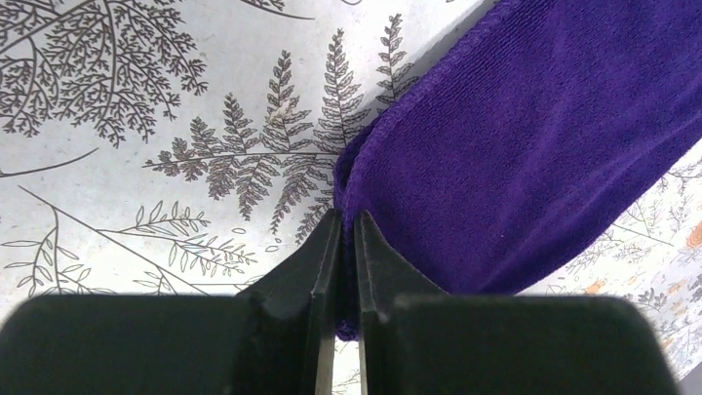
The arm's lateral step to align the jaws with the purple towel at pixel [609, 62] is 107 millimetres to the right.
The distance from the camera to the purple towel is 171 millimetres.
